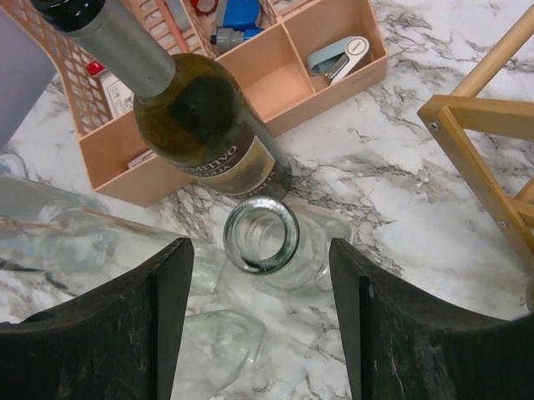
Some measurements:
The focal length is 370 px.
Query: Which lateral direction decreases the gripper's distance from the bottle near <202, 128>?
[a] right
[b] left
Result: b
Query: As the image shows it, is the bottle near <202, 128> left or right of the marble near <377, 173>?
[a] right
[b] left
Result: b
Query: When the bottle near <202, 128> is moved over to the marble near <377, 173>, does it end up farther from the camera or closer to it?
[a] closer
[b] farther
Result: b
